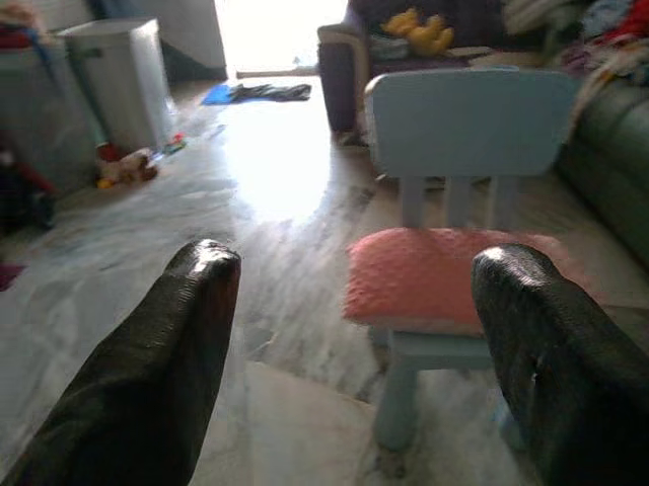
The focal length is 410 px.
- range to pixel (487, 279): 10 centimetres
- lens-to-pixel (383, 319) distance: 66 centimetres
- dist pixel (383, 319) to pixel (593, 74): 126 centimetres
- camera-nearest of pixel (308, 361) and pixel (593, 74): pixel (308, 361)
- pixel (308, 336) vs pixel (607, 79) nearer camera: pixel (308, 336)
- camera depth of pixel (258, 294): 119 centimetres
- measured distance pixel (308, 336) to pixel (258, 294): 22 centimetres
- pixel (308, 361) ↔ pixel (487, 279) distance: 95 centimetres
